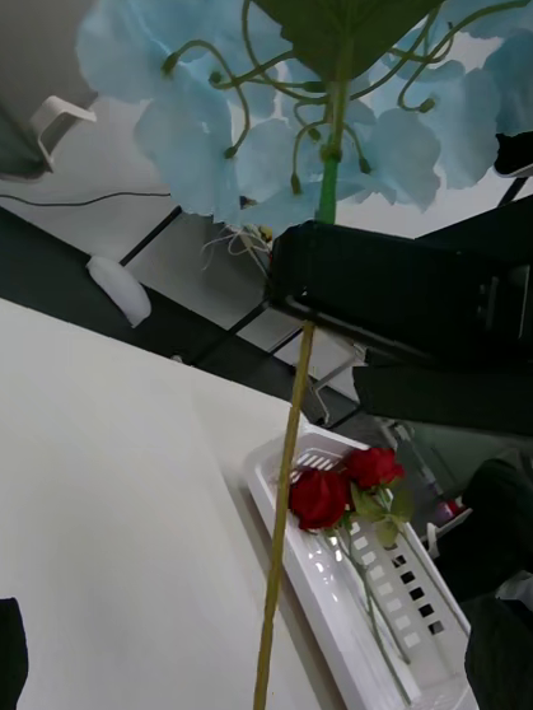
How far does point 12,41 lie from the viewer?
138.7cm

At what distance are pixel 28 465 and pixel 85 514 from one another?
0.207 ft

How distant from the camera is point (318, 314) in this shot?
12.3 cm

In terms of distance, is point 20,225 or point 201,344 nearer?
point 20,225

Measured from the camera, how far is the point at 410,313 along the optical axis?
5.18 inches

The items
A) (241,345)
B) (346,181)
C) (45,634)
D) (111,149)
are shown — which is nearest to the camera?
(346,181)

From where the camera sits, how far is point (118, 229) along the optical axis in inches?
90.41

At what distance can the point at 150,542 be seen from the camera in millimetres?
454

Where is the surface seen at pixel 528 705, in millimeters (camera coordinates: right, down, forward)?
(42, 57, 80)

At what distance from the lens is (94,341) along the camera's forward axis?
0.59 metres

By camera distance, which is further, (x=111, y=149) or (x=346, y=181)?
(x=111, y=149)

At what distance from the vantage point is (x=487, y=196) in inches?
122.88

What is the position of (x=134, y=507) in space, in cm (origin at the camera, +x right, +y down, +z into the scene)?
(-12.5, 14.4, 46.5)

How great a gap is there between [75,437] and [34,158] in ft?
4.00

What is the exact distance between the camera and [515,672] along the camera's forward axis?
8.3cm

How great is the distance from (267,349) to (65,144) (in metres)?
2.21

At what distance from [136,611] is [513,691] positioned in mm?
370

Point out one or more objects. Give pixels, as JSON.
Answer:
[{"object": "blue flower", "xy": [330, 126]}, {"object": "stem", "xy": [280, 519]}]
